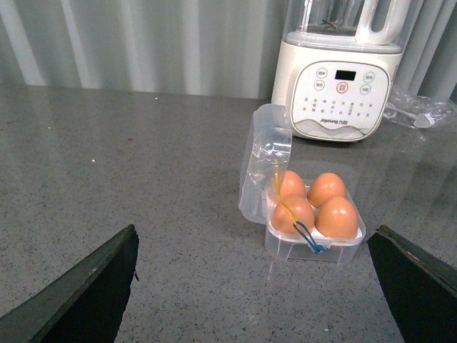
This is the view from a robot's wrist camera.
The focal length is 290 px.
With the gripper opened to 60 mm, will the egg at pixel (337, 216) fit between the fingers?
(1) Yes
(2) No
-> 1
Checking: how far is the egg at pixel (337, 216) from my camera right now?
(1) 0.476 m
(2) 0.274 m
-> 2
